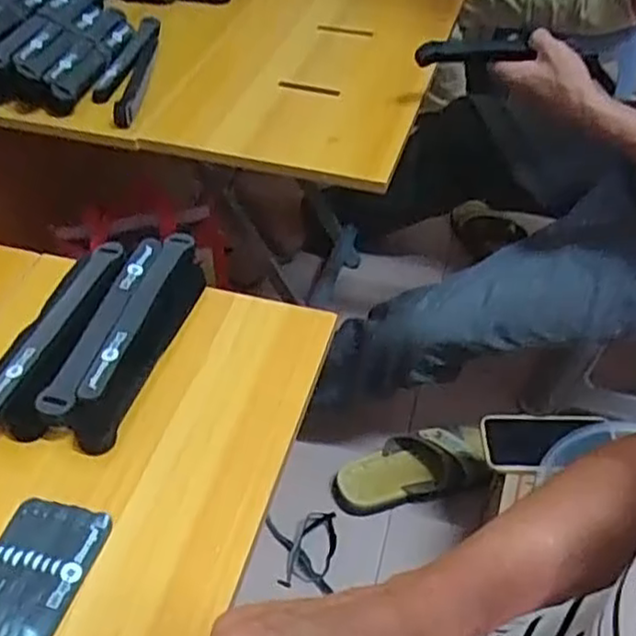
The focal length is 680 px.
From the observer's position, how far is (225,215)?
108.7cm

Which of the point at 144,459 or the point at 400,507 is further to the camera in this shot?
the point at 400,507

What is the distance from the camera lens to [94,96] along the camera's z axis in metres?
0.82

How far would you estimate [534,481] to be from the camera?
0.84 metres

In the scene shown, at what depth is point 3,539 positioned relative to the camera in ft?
1.46

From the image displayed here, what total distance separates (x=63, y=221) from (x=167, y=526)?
0.69 metres

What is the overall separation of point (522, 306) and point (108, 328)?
0.52 metres

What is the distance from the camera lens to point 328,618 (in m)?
0.26

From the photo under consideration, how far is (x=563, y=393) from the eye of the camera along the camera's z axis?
103.7cm

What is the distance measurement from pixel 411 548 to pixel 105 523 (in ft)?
2.16

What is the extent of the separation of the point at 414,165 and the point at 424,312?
41.6cm

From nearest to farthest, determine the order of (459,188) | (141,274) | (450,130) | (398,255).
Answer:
(141,274) → (450,130) → (459,188) → (398,255)

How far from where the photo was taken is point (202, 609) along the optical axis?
42.8 cm

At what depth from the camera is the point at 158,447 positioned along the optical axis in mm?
495

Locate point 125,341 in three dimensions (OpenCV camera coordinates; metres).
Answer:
(-0.151, 0.019, 0.527)

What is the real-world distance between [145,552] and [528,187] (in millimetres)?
1029

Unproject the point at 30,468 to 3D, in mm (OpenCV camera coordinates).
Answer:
(-212, 111, 489)

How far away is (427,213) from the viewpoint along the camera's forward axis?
1315 millimetres

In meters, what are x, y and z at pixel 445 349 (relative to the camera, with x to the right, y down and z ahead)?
(0.157, 0.040, 0.846)

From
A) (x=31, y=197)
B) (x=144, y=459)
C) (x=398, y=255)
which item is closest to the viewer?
(x=144, y=459)

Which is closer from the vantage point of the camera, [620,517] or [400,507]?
[620,517]

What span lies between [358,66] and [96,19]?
1.238 feet

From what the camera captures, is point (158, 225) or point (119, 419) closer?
point (119, 419)
